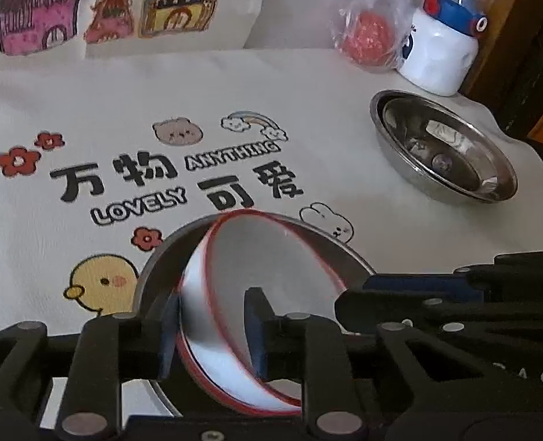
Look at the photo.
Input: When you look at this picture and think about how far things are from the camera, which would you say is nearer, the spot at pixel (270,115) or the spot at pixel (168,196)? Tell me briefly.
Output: Going with the spot at pixel (168,196).
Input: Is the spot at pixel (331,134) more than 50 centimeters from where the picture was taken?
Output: no
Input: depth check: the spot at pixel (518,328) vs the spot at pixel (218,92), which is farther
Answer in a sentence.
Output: That's the spot at pixel (218,92).
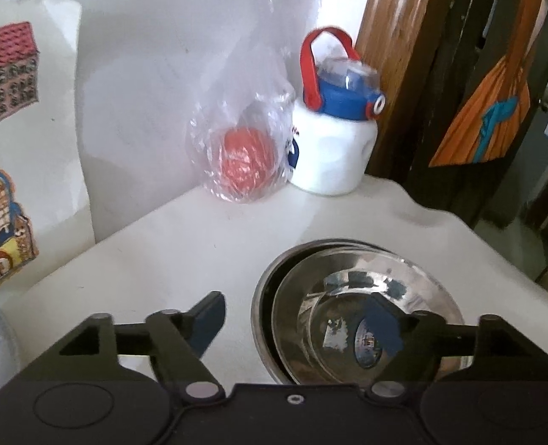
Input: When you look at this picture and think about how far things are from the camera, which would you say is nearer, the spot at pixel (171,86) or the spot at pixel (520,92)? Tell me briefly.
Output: Going with the spot at pixel (171,86).
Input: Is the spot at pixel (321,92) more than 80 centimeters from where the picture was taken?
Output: no
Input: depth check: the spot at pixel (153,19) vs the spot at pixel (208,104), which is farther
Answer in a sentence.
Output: That's the spot at pixel (208,104).
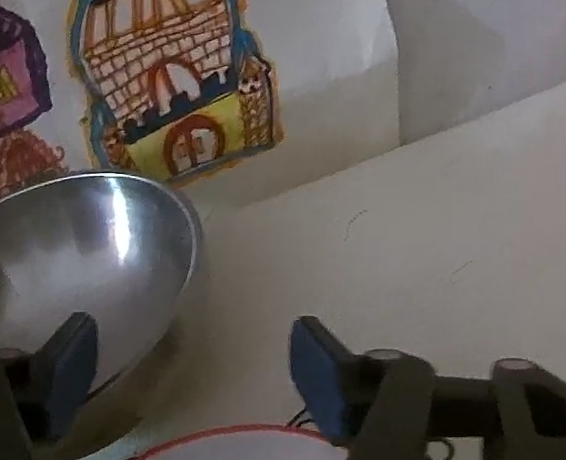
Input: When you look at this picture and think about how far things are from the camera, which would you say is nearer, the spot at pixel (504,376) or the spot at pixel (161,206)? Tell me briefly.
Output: Going with the spot at pixel (504,376).
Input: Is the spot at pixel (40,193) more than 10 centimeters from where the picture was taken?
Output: yes
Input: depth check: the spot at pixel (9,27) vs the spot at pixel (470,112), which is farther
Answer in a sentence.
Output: That's the spot at pixel (470,112).
